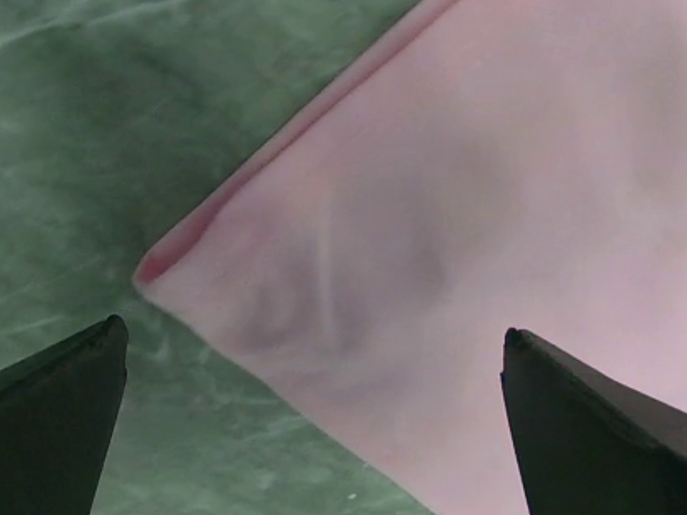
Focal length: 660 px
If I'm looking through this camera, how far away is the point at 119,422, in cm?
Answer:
around 19.1 cm
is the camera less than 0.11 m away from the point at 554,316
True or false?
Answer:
false
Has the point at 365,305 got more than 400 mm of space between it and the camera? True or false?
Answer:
false
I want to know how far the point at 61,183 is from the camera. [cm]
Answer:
around 15.3 cm
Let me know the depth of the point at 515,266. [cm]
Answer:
around 19.8 cm
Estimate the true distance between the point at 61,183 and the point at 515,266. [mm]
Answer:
around 128 mm
